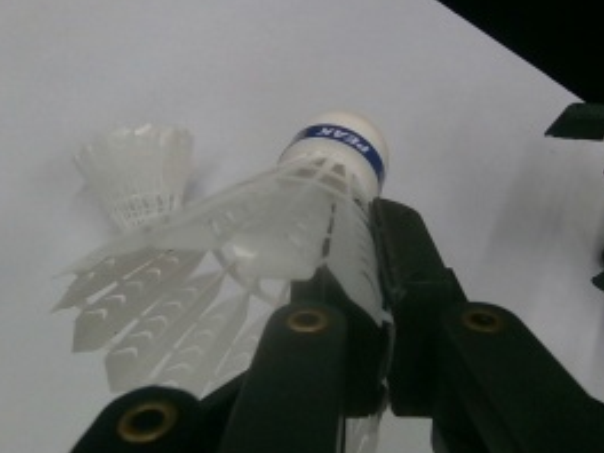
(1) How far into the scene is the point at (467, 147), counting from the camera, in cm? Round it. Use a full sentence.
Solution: Along the camera's viewing axis, the point at (467, 147) is 38 cm out.
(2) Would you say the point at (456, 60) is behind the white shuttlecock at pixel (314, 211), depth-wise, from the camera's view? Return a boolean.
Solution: true
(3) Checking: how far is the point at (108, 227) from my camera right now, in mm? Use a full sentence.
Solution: The point at (108, 227) appears at a camera distance of 282 mm.
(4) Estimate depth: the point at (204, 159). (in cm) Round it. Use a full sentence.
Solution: The z-distance from the camera to the point at (204, 159) is 32 cm.
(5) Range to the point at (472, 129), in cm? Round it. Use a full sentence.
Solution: In camera coordinates, the point at (472, 129) has a depth of 39 cm.
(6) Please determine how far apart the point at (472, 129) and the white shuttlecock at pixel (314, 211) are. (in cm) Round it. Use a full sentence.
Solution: The direct distance between the point at (472, 129) and the white shuttlecock at pixel (314, 211) works out to 32 cm.
